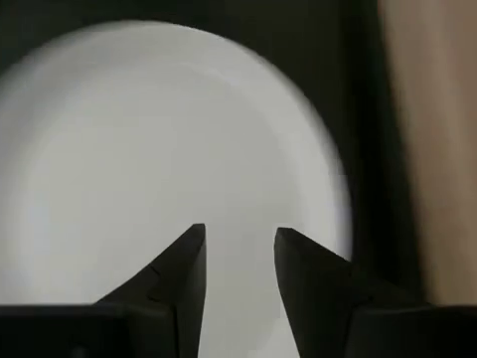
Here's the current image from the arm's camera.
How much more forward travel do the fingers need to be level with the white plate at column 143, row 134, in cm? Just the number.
13.6

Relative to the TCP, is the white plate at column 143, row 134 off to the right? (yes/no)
No.

